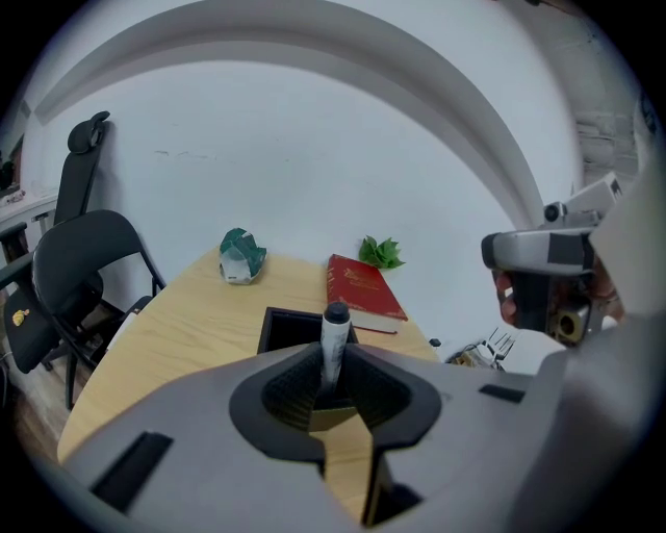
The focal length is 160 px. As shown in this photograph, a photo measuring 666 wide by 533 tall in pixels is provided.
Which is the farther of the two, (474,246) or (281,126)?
(474,246)

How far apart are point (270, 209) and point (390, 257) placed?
17.51 inches

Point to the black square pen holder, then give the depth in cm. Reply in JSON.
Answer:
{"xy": [293, 325], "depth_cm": 15.5}

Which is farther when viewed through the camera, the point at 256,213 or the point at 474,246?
the point at 474,246

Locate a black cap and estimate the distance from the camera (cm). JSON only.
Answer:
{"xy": [336, 311], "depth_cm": 10.0}

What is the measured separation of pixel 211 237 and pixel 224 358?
440 millimetres

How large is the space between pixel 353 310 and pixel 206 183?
564 mm

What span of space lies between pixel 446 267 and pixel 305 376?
2.650ft

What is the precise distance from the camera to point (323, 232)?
510mm

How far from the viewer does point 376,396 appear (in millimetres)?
72

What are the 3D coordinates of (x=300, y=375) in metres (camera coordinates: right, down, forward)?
(-0.020, 0.065, 0.082)

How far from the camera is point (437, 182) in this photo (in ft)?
1.593

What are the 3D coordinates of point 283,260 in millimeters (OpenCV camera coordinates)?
(-159, -18, 485)

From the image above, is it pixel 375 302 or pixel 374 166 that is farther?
pixel 374 166

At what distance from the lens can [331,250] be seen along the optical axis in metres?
0.541

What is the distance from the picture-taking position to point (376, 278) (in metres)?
0.482

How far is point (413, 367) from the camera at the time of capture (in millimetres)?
67

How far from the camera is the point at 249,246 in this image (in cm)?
37.1

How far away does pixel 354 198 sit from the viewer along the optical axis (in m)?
0.477
